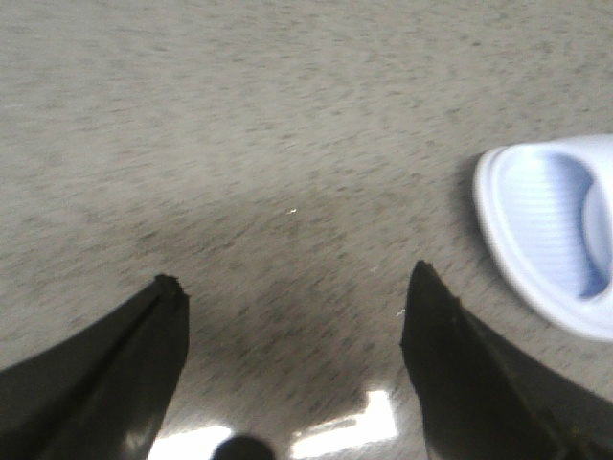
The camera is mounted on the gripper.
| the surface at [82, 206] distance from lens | 23.1 cm |
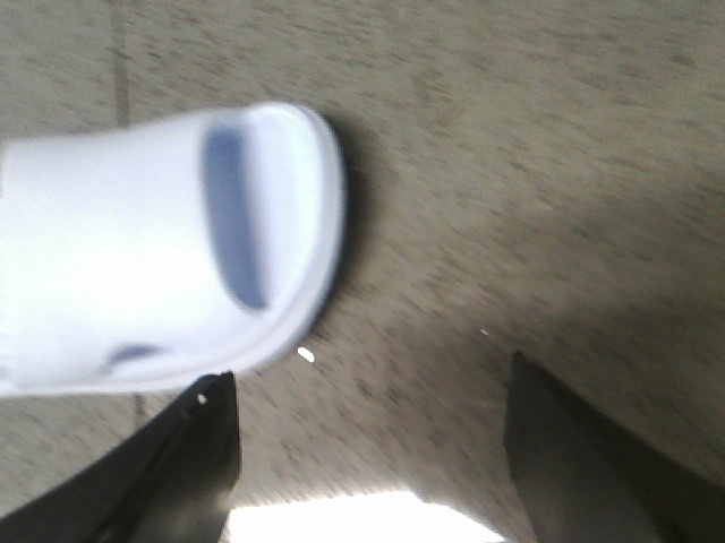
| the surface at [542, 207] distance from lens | 21.2 cm |
